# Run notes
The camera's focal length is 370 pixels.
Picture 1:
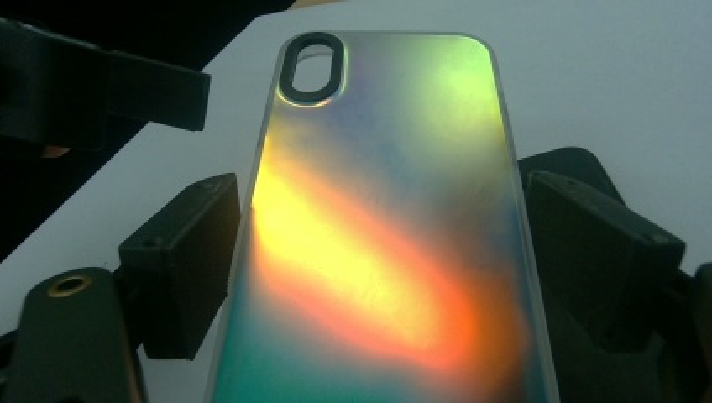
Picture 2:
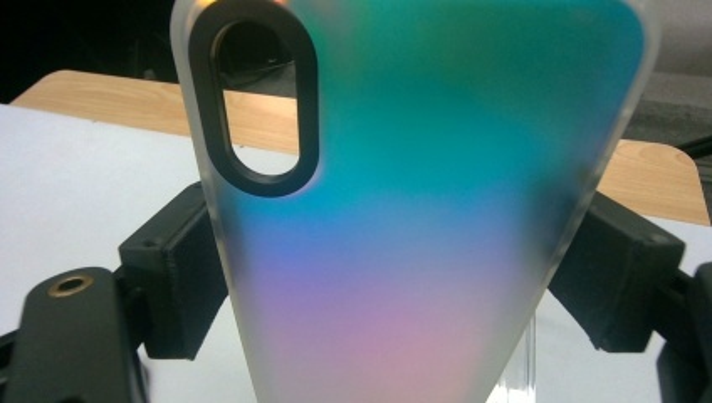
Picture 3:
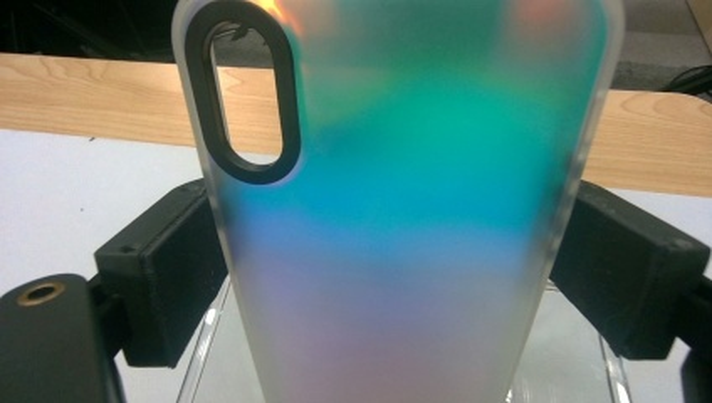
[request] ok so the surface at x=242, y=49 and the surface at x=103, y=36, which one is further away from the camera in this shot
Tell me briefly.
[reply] The surface at x=242, y=49, by depth.
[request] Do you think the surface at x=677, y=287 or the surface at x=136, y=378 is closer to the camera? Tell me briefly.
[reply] The surface at x=677, y=287 is closer to the camera.
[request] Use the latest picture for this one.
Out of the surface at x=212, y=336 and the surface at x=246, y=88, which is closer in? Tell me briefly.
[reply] The surface at x=212, y=336.
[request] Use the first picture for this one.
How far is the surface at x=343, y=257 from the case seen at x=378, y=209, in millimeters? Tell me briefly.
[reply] Estimated: 14 mm.
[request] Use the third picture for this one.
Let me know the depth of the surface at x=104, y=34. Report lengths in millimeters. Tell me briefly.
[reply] The surface at x=104, y=34 sits about 1184 mm away.
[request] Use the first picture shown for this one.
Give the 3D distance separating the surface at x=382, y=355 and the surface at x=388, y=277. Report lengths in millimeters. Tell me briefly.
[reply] Somewhere around 15 mm.
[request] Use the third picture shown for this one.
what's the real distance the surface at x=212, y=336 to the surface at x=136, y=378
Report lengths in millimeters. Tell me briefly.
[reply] 35 mm
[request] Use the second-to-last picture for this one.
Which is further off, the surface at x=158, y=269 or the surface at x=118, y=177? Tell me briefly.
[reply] That would be the surface at x=118, y=177.
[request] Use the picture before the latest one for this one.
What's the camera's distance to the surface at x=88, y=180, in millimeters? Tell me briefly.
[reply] It's 365 mm away.
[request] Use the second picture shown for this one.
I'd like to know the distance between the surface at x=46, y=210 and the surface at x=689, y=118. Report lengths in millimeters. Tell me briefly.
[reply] That's roughly 1739 mm.
